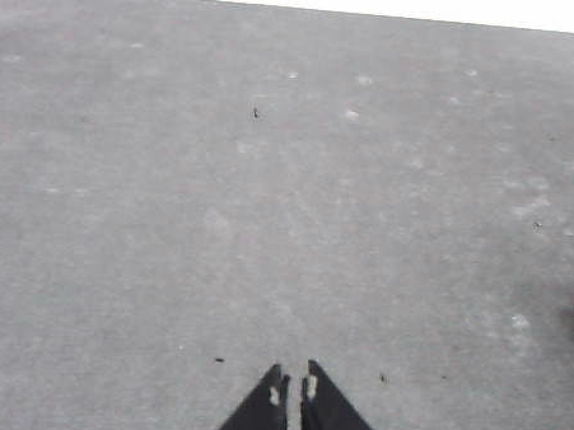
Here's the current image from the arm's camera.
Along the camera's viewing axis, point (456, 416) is 9 inches out.
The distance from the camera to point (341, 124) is 18 inches.
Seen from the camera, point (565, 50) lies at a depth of 26 inches.
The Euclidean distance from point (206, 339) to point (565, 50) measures 23 inches.
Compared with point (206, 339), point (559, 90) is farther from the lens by 11 inches.
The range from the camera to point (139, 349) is 10 inches.
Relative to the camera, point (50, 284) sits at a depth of 11 inches.
